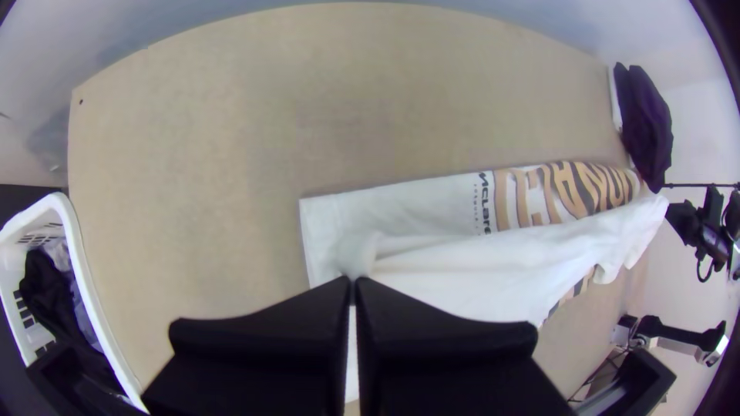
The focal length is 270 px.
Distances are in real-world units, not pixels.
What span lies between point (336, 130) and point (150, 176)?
6.93 inches

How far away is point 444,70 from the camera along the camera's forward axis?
241 mm

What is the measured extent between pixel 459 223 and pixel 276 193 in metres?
0.172

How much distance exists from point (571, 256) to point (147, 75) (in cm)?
52.5

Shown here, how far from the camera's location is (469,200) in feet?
0.803

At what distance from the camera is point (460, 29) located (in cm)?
24.5

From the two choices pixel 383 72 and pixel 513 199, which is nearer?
pixel 383 72

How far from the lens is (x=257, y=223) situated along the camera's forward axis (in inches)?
8.31

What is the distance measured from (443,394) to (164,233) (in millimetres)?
242

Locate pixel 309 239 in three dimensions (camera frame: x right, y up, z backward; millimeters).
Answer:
(-34, -22, -217)

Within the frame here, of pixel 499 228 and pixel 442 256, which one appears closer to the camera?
pixel 442 256

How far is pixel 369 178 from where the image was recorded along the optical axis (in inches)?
8.98

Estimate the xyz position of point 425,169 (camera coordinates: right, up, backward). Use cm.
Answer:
(6.9, 4.0, -23.9)

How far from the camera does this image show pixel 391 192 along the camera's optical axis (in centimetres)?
22.6

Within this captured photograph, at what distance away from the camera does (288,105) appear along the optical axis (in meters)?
0.212

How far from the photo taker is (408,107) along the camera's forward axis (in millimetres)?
234

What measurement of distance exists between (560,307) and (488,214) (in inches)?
8.92

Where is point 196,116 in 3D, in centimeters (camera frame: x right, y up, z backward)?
(-13.8, 8.6, -19.6)

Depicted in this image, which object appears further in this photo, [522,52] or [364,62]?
[522,52]

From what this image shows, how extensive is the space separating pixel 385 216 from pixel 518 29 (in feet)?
1.173

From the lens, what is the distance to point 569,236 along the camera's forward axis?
0.245m
